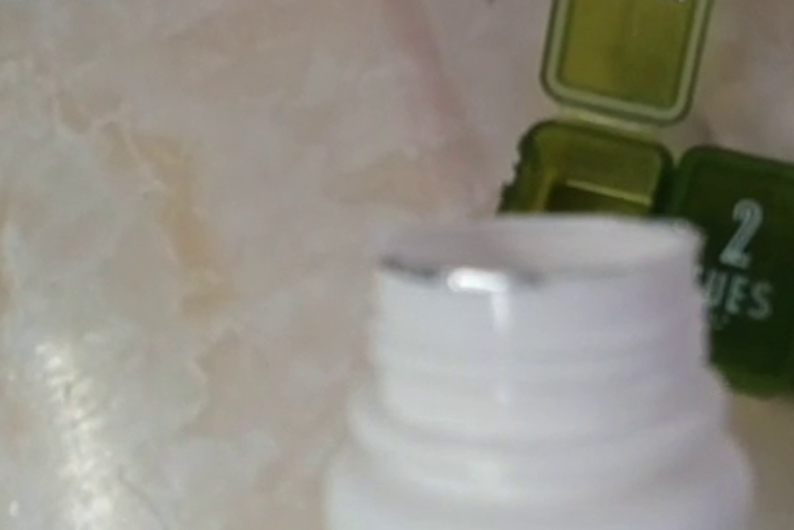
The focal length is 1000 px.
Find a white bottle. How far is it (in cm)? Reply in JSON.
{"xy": [540, 452], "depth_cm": 6.2}
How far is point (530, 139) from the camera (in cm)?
18.5
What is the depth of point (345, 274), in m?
0.201
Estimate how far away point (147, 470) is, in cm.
18.7
